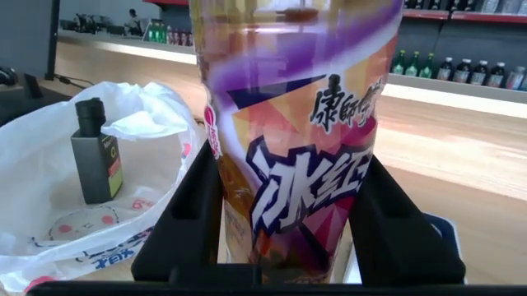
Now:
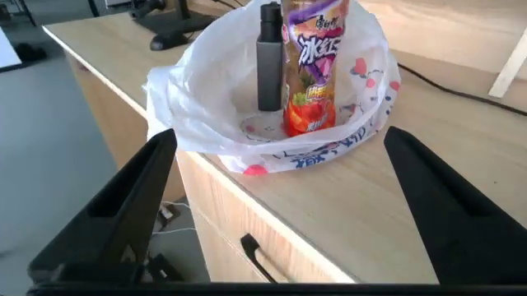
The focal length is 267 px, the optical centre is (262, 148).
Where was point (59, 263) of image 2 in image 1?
on the gripper
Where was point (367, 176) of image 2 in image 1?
hidden
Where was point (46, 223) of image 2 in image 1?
out of view
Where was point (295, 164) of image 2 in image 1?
[105, 261]
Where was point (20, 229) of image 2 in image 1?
out of view
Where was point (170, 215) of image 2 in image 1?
out of view
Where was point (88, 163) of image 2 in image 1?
out of view
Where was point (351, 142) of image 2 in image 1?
hidden
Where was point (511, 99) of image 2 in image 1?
hidden
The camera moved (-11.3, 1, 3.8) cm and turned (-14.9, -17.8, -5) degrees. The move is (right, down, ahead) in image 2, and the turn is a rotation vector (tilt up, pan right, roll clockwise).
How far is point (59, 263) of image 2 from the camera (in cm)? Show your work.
Same point in image 1: it moves with the camera, so can't triangulate
Depth by eye: about 6.0 cm
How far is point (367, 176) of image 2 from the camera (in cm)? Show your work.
Same point in image 1: hidden, so can't triangulate
Depth by eye: about 31.8 cm
